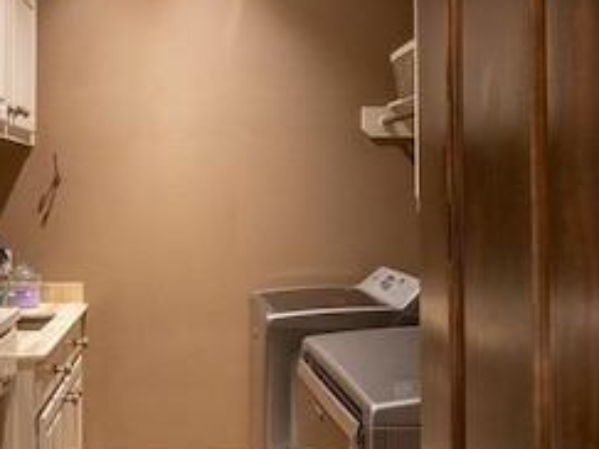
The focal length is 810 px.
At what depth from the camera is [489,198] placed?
0.79 m

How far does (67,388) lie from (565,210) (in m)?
2.50

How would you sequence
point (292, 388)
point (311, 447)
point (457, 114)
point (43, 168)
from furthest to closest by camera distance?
point (43, 168)
point (292, 388)
point (311, 447)
point (457, 114)

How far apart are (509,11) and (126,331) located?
3002 millimetres

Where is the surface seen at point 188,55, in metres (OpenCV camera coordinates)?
(-0.50, -0.75, 3.57)

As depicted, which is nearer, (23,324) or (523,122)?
(523,122)

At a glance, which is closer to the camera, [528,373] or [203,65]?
[528,373]

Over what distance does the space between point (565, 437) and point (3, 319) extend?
183 centimetres

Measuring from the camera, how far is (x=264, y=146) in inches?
143

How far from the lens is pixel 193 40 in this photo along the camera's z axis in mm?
3581

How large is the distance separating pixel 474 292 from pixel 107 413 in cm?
296

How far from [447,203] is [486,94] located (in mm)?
151

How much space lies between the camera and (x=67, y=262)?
3455 millimetres

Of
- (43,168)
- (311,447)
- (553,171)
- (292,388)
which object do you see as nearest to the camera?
(553,171)

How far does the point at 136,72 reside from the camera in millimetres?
3530

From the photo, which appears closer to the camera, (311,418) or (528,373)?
(528,373)

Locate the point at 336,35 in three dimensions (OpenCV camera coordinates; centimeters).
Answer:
(14, -83, 369)

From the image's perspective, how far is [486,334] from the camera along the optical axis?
2.58ft

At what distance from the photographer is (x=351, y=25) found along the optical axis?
3702 millimetres

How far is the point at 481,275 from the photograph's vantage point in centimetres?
80

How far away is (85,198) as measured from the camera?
3.48 m

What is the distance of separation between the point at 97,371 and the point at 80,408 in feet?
1.01

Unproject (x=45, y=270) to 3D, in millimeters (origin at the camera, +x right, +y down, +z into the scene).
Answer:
(-1126, 202, 3436)
